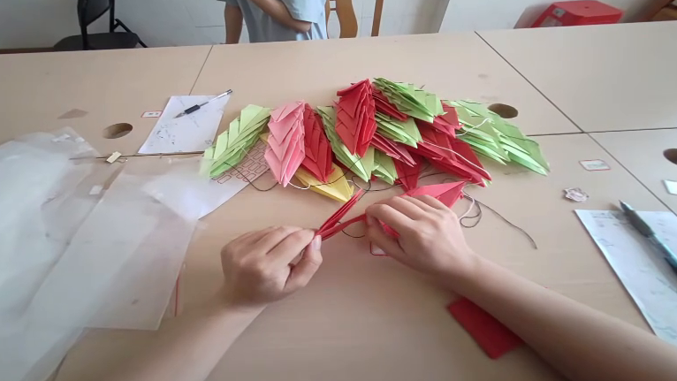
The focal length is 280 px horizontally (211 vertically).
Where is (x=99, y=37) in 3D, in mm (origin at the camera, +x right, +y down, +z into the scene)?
(-1340, -1132, 1382)

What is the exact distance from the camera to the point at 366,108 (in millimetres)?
387

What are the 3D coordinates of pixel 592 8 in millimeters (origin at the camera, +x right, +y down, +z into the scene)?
(1342, -1272, 1392)

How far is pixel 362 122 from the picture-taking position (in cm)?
37.5

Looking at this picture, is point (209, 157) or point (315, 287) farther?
point (209, 157)

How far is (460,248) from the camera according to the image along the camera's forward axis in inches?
11.39

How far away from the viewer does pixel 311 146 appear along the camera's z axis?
409 millimetres

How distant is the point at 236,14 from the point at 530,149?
44.94 inches

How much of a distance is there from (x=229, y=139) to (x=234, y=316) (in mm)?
323

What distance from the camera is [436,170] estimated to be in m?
0.425

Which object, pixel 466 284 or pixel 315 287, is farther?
pixel 315 287

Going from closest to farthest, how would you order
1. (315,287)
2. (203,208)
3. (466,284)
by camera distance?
(466,284) → (315,287) → (203,208)

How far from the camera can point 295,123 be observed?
41.9cm

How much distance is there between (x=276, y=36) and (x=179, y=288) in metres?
1.000

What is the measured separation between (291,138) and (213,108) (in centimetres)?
23.6

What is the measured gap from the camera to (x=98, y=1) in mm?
1117

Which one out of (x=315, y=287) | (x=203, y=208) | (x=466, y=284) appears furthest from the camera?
(x=203, y=208)

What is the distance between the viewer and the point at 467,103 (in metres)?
0.497

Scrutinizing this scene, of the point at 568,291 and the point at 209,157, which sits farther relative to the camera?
the point at 209,157

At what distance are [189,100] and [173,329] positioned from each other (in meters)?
0.505

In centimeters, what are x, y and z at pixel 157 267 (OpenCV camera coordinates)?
(-21.2, 11.8, 33.2)

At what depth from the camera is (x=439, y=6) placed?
1.405 metres

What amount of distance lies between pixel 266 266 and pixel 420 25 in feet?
6.380
